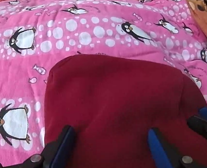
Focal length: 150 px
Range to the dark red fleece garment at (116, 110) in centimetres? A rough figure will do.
It's about 12 cm away.
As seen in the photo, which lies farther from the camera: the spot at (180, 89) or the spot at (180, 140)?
The spot at (180, 89) is further.
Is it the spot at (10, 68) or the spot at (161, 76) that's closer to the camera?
The spot at (161, 76), it seems.
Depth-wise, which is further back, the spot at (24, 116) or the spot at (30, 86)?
Looks like the spot at (30, 86).
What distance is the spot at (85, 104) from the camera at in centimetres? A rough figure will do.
That's 13 cm.
